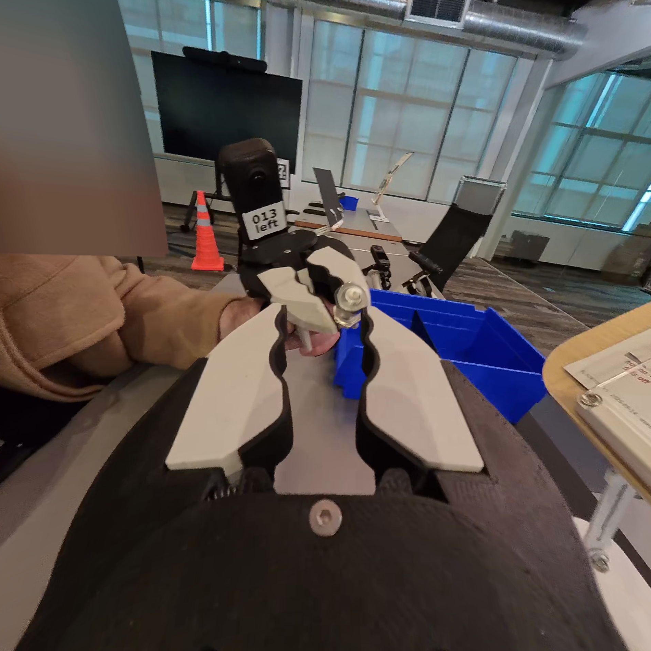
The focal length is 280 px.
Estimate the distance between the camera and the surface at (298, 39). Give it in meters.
3.78
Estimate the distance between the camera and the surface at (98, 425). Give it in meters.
0.32
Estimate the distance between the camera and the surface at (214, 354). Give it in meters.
0.09
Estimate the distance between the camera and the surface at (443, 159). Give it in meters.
4.60
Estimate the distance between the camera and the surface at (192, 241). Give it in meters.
3.46
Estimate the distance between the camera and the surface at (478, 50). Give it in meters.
3.93
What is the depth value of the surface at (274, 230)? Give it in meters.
0.27
